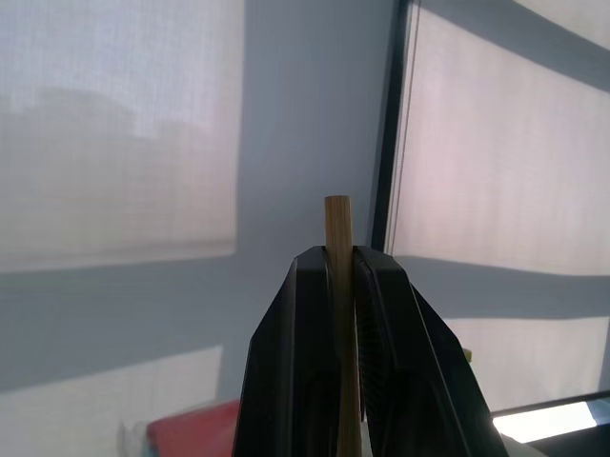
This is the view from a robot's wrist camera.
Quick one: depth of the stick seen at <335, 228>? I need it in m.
0.100 m.
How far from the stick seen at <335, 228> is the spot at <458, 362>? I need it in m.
Somewhere around 0.046 m.
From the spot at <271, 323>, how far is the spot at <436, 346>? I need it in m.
About 0.029 m, straight-line.
